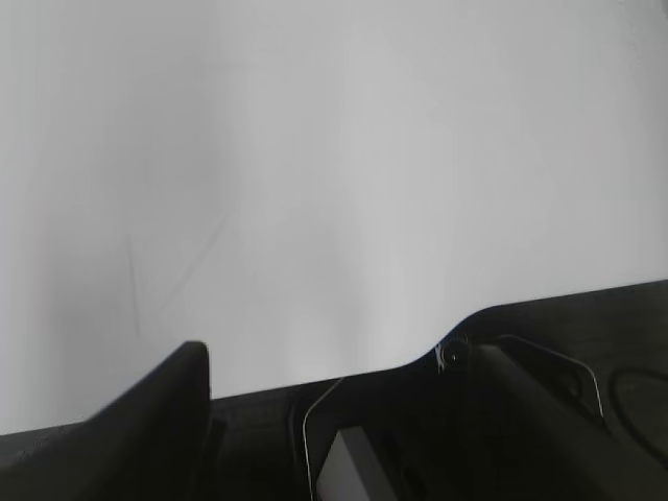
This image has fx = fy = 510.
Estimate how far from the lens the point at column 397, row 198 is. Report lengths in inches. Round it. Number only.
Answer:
11
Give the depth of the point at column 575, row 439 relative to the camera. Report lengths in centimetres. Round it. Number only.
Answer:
8
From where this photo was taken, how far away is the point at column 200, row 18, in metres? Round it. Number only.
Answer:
0.30
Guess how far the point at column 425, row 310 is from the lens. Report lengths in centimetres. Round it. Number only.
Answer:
28
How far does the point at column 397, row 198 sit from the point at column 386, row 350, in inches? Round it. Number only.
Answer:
3
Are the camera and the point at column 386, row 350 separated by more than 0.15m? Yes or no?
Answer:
yes
